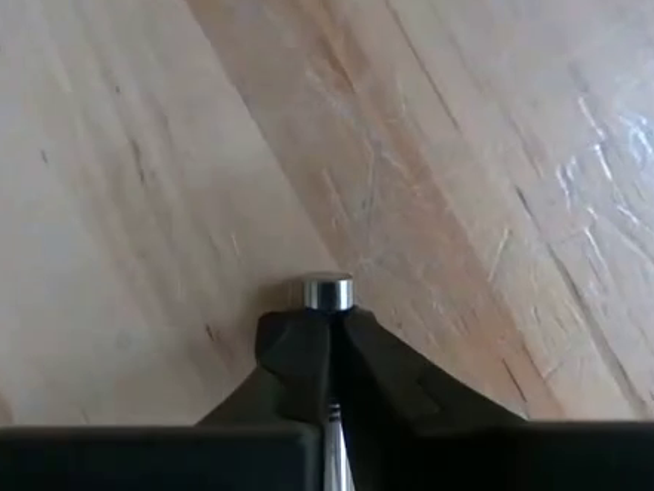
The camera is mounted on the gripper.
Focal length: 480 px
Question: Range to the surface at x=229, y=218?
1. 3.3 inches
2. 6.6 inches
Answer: 1.

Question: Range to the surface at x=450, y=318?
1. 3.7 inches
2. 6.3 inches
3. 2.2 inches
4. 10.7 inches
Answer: 1.

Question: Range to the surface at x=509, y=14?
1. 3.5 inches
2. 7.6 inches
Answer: 1.

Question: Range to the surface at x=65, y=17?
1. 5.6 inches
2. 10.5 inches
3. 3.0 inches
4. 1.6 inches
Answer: 3.

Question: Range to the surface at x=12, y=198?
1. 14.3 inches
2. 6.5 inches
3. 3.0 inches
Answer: 3.

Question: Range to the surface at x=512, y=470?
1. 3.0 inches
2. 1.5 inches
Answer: 2.

